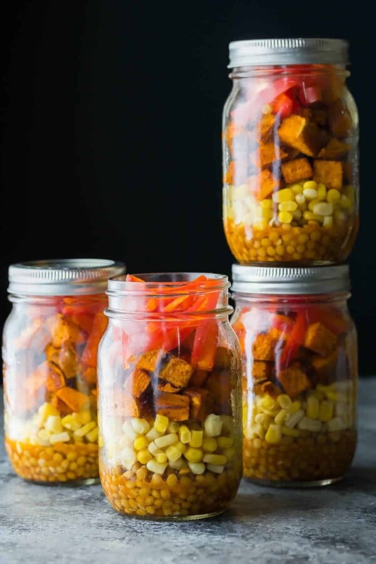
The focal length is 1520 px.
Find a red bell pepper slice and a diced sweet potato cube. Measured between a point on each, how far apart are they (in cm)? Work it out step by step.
Red bell pepper slice: pixel (293, 341), depth ~ 87.8 cm
Diced sweet potato cube: pixel (301, 135), depth ~ 86.3 cm
Offset across the image ~ 11.8 cm
Depth offset = 87.8 - 86.3 = 1.5 cm
Distance = sqrt(offset across the image**2 + depth offset**2) = sqrt(11.8**2 + 1.5**2) = 11.9 cm
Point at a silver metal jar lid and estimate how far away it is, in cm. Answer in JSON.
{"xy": [290, 279], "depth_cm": 88.2}
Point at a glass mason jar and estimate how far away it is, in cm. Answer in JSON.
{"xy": [170, 396], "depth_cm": 80.7}
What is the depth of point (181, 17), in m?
1.17
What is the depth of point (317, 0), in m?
1.17
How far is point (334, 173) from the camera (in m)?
0.88
